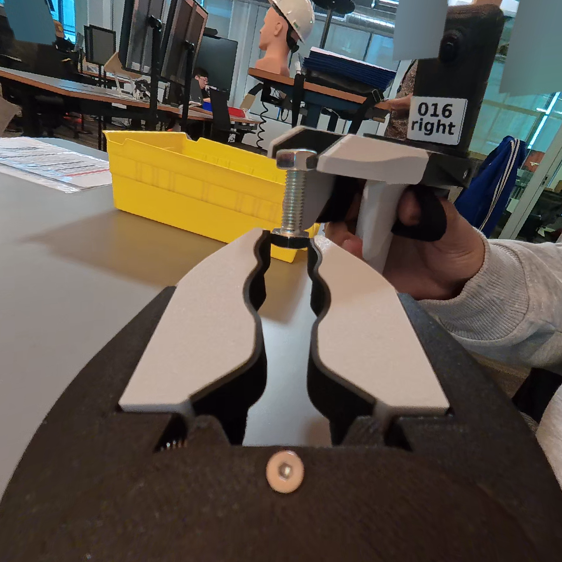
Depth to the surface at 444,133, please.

20.8 centimeters

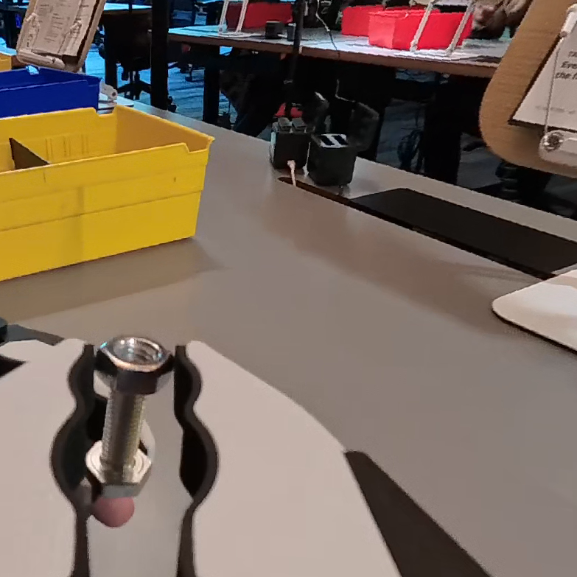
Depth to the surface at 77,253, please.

55.9 centimeters

